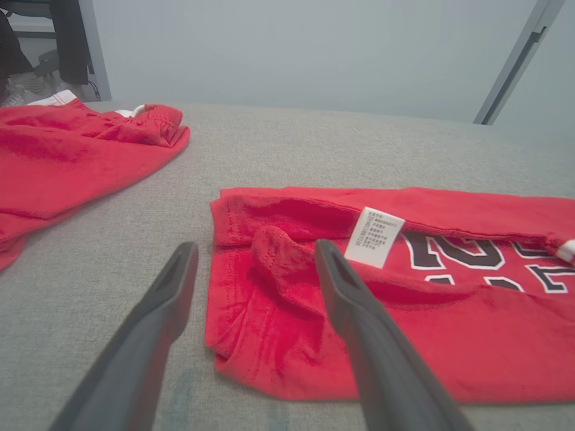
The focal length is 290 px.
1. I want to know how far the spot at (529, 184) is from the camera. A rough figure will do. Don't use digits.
Thirty-four centimetres
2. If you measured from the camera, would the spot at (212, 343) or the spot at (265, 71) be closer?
The spot at (212, 343)
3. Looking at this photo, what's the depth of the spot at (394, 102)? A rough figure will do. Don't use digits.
Seventy-seven centimetres
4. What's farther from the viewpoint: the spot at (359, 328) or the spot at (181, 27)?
The spot at (181, 27)
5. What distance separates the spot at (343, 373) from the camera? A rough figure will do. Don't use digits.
Sixteen centimetres
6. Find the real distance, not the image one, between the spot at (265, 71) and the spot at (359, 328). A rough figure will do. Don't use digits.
Seventy-one centimetres
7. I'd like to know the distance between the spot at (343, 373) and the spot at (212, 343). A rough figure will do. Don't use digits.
Seven centimetres
